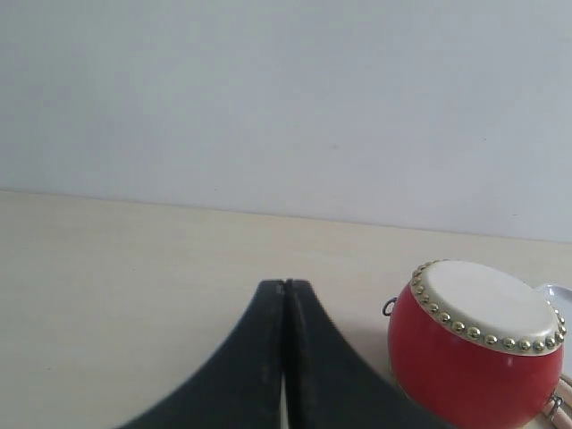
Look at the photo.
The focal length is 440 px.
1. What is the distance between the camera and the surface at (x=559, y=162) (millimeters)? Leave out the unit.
696
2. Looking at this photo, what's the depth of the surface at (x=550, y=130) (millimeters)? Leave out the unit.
671
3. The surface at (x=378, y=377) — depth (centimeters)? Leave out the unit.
7.5
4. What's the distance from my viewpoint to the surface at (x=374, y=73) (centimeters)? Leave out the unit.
61.4
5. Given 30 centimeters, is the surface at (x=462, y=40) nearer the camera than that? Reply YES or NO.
NO
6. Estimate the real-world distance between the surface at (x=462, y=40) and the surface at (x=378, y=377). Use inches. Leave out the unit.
24.5
